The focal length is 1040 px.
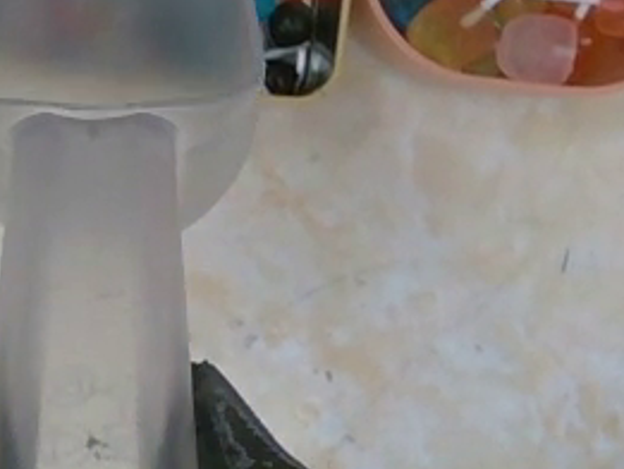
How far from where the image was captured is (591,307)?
0.360 metres

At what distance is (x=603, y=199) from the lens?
35.7 cm

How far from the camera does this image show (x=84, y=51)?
0.155 metres

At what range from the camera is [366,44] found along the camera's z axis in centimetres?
31.9

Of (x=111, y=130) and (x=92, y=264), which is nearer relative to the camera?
(x=92, y=264)

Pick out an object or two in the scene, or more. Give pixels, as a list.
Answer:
- scoop [94,10]

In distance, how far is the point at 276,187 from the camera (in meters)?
0.334

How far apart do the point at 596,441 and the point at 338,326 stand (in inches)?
3.78

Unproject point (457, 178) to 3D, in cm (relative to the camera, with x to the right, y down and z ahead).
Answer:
(4.5, -1.8, 34.6)

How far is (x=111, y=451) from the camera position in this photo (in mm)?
110

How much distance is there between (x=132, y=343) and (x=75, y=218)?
0.023 m

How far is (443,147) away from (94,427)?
0.245 metres

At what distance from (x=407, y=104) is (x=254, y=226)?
62 millimetres

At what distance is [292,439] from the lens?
0.344 meters

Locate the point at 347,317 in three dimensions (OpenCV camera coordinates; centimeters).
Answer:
(1.0, 2.7, 34.3)

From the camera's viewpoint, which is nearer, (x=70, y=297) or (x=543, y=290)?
(x=70, y=297)

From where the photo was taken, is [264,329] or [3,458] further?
[264,329]

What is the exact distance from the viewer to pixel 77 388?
0.115 meters
